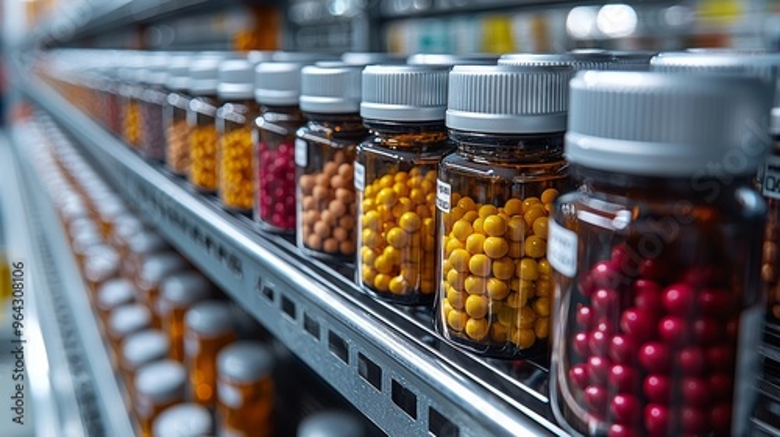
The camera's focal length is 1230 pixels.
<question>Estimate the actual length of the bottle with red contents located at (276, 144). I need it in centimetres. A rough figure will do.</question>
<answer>8</answer>
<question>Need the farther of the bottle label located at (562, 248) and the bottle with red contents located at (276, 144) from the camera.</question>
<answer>bottle with red contents</answer>
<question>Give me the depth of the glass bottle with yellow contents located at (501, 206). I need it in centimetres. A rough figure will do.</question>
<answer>42</answer>
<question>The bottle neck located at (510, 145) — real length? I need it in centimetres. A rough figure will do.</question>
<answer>4</answer>
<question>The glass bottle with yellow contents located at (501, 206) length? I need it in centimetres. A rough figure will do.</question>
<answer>10</answer>
